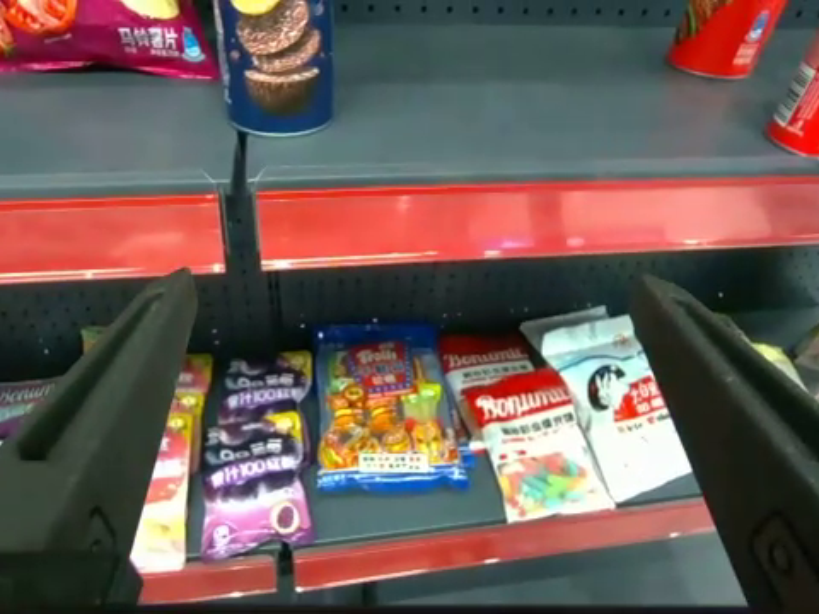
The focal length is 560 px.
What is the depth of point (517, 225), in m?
0.299
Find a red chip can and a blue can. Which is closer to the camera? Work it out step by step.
Red chip can: at (726, 26), depth ≈ 41.5 cm
Blue can: at (275, 43), depth ≈ 29.1 cm
Depths: 29.1 < 41.5
Answer: blue can
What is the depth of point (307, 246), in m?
0.287
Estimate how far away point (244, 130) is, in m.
0.326
